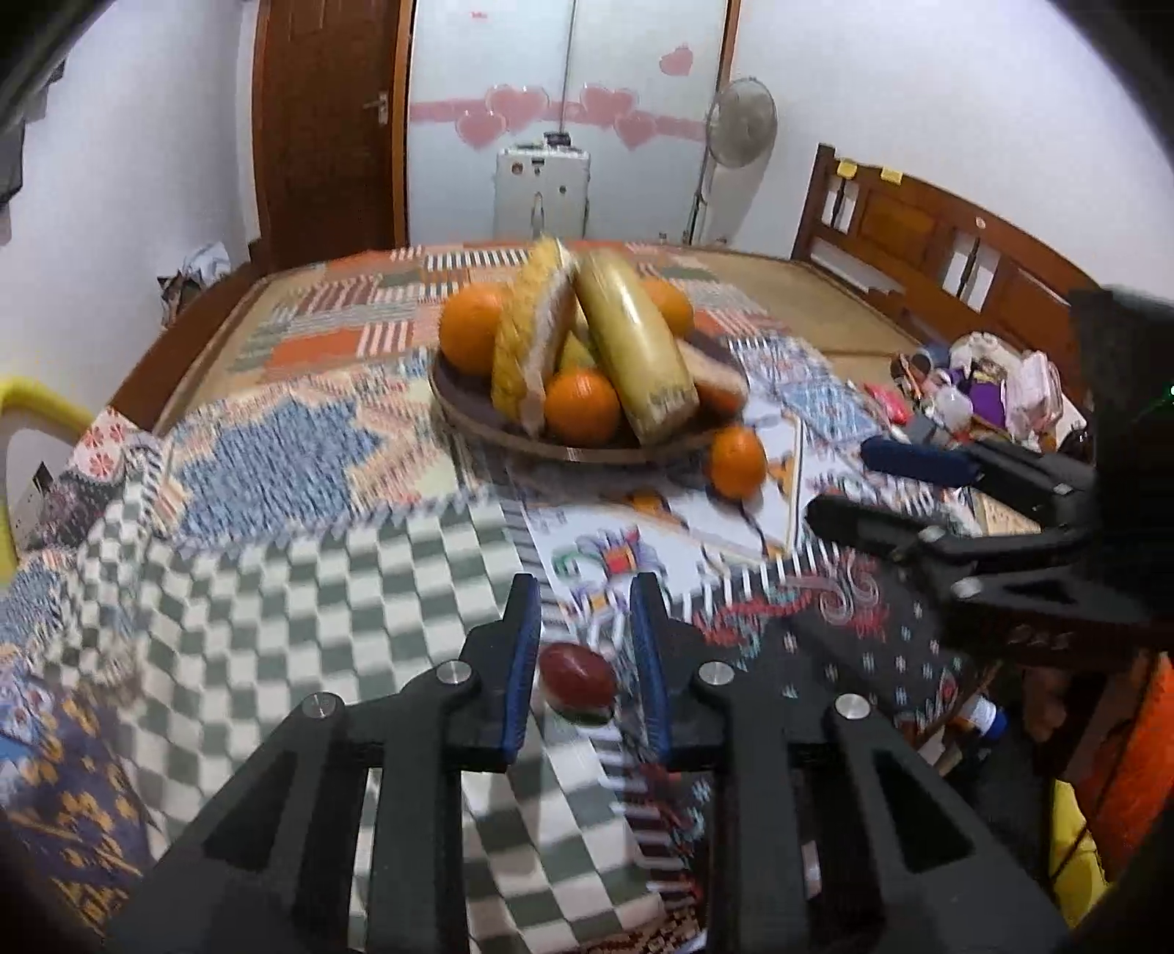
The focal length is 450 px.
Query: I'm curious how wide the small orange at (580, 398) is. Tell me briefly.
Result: Somewhere near 1.4in.
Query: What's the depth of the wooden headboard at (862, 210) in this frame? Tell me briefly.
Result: 45.3in.
